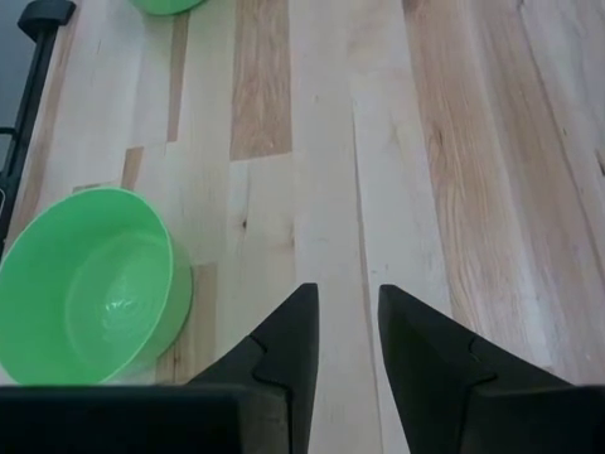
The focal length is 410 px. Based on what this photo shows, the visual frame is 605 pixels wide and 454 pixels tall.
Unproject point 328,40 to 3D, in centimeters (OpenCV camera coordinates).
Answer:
(2.0, -14.1, 31.4)

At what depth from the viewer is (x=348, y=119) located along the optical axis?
0.284 metres

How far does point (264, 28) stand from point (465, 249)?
0.775 feet

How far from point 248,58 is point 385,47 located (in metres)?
0.106

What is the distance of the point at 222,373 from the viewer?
6.2cm

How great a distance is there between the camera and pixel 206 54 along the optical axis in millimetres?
340

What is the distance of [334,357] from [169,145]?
0.652ft

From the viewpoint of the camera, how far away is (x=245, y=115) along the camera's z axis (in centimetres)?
30.8

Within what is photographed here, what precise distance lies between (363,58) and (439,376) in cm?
27.5

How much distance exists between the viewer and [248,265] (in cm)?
26.3

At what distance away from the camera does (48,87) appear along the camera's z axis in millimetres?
375

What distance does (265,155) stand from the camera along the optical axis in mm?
290

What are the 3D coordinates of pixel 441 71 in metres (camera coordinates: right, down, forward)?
(0.095, -0.106, 0.279)

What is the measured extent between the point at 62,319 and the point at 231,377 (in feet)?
0.856

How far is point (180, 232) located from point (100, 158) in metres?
0.106

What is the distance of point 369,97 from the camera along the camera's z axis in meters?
0.286

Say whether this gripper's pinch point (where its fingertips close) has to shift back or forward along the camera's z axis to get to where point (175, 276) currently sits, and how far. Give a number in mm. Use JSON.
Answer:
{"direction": "forward", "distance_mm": 122}

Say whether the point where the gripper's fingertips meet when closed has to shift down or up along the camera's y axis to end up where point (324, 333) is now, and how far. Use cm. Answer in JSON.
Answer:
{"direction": "down", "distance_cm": 4.1}

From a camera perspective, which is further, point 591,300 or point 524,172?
point 524,172

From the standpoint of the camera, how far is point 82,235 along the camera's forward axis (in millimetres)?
278

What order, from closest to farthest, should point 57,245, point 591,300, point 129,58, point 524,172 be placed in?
point 591,300
point 524,172
point 57,245
point 129,58

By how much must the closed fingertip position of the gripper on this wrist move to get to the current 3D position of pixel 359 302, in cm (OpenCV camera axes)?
(2.1, 2.4, 12.9)

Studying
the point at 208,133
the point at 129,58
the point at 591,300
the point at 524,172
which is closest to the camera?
the point at 591,300

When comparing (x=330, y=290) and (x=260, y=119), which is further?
(x=260, y=119)

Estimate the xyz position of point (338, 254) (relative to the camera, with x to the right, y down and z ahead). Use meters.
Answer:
(0.022, 0.017, 0.251)

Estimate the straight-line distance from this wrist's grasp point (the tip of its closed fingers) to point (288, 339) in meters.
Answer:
0.038
